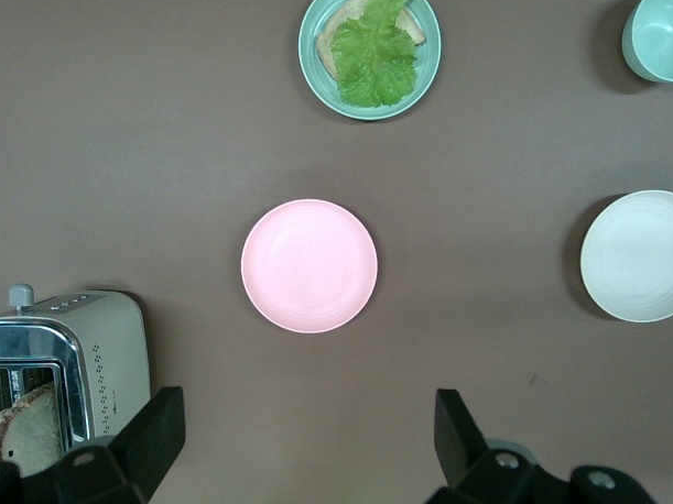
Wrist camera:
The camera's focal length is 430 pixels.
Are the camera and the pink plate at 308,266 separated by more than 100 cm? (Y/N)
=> N
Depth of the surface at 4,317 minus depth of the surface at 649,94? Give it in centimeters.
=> Roughly -14 cm.
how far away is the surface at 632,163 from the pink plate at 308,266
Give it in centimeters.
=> Looks like 51 cm.
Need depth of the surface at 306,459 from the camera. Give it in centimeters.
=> About 69 cm.
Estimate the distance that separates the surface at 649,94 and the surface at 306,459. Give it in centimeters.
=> I get 77 cm.
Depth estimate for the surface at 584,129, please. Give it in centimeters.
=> Estimated at 63 cm.
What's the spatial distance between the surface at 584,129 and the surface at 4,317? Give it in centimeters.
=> It comes to 81 cm.
